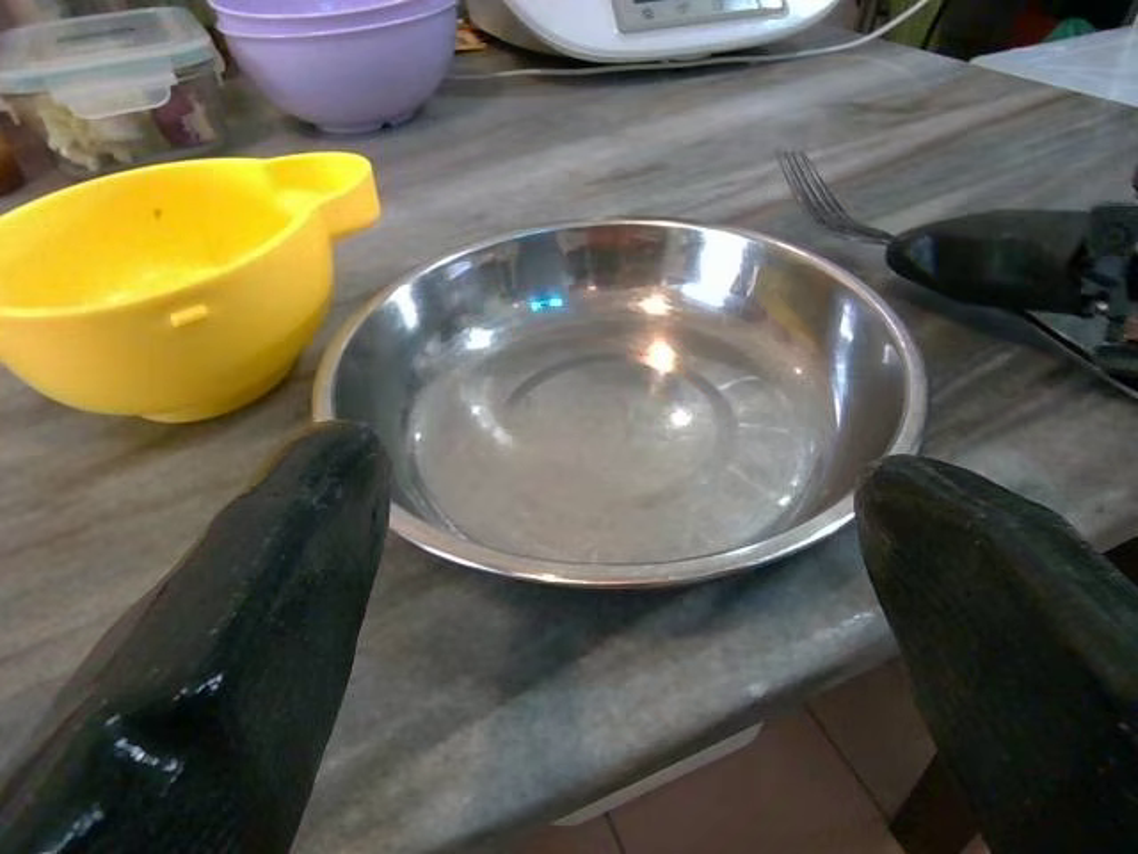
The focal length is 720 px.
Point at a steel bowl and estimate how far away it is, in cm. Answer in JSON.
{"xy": [630, 401], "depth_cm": 22.4}
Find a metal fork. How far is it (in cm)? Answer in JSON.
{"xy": [811, 191], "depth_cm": 34.0}
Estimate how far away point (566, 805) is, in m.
0.141
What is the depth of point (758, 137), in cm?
39.7
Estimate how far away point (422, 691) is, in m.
0.155
